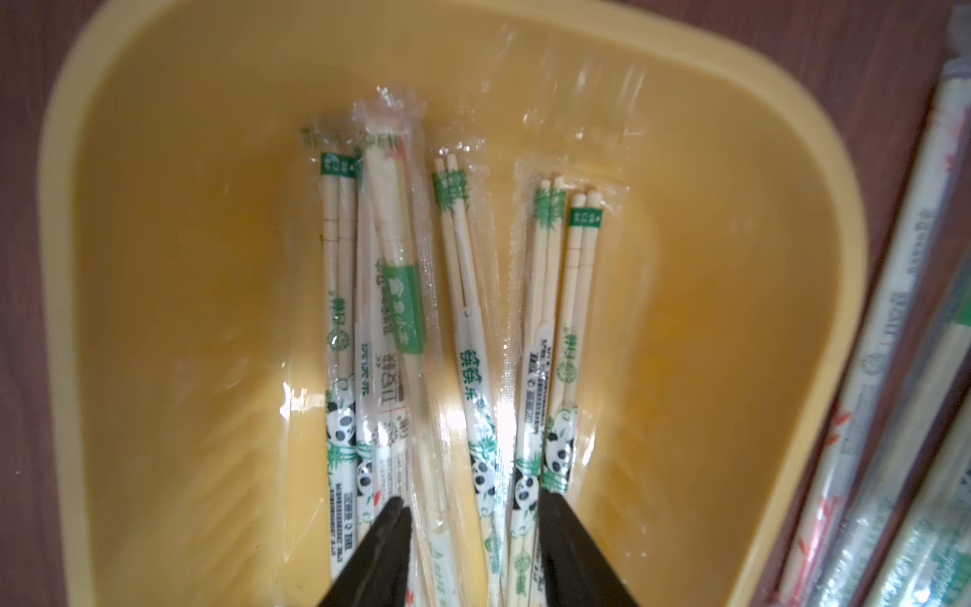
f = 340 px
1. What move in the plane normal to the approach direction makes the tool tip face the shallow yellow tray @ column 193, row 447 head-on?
85 mm left, then 8 mm up.
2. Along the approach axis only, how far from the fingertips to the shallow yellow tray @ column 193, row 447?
10 mm.
